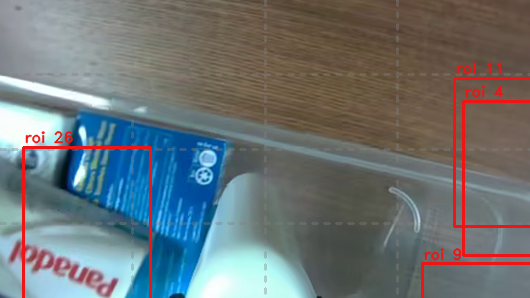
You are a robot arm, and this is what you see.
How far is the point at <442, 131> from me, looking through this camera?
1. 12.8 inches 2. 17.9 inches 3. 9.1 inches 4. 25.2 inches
3.
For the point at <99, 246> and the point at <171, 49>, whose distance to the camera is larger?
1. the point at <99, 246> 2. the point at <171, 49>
2.
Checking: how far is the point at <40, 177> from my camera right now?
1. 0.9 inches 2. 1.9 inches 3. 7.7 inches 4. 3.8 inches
3.
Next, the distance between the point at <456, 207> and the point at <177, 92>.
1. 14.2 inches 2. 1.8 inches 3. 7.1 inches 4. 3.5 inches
3.
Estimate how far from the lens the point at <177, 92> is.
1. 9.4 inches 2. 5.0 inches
1.
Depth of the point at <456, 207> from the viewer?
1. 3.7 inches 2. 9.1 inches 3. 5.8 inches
2.
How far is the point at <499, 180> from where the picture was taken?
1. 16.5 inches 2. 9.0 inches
2.
